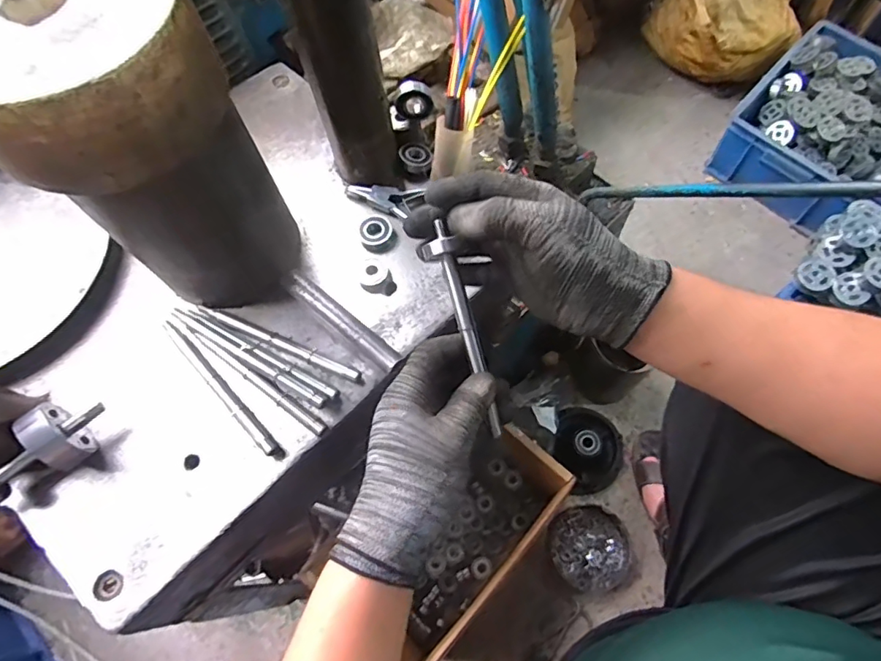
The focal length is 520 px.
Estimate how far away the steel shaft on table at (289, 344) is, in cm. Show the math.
Edges: (200, 312), (362, 379)
Real size ≈ 15.9 cm
Size in the image = √((362 − 200)² + (379 − 312)²) = 175 px
Distance from the camera = focal length × real size / size in the image = 520 × 15.9 / 175 = 47.2 cm
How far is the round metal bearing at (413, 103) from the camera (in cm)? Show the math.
Edges: (412, 79), (412, 122)
Real size ≈ 4.3 cm
Size in the image = 122 − 79 = 43 px
Distance from the camera = focal length × real size / size in the image = 520 × 4.3 / 43 = 52.0 cm
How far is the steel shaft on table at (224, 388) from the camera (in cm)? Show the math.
Edges: (166, 319), (279, 458)
Real size ≈ 15.5 cm
Size in the image = √((279 − 166)² + (458 − 319)²) = 179 px
Distance from the camera = focal length × real size / size in the image = 520 × 15.5 / 179 = 45.0 cm
